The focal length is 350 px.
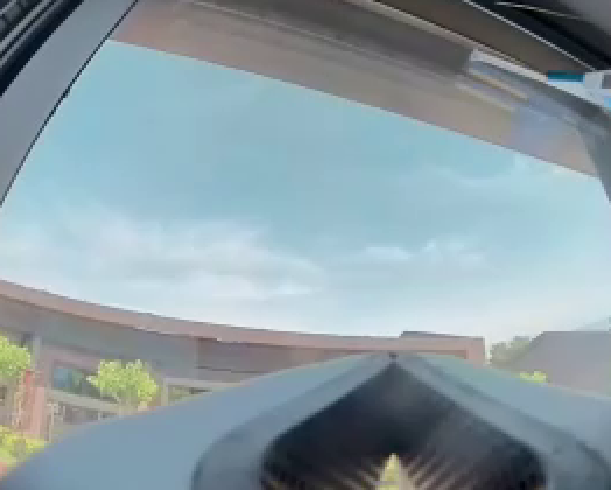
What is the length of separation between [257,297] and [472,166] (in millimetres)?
313

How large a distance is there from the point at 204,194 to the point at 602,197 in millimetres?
596

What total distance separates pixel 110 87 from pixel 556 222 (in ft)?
1.941

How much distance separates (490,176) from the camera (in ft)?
1.372

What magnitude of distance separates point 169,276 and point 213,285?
4.1cm

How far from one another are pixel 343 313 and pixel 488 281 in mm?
176

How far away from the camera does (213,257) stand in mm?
338

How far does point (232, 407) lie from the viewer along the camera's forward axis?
0.083m

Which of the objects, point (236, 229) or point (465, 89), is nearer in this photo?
point (236, 229)

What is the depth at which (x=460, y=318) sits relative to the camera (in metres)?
0.354

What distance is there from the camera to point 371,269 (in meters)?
0.358

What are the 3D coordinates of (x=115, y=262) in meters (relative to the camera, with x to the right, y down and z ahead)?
(-0.172, 0.019, 0.318)

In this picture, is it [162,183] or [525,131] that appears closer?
[162,183]

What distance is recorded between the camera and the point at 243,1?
404 mm

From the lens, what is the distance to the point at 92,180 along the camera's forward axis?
1.085 ft

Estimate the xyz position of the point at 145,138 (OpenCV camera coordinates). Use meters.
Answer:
(-0.171, -0.105, 0.356)

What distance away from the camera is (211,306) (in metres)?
0.325

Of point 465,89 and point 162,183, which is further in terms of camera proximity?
point 465,89

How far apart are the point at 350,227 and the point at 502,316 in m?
0.202

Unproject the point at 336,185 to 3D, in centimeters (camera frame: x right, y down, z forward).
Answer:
(3.3, -6.5, 38.1)

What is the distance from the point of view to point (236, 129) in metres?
0.380
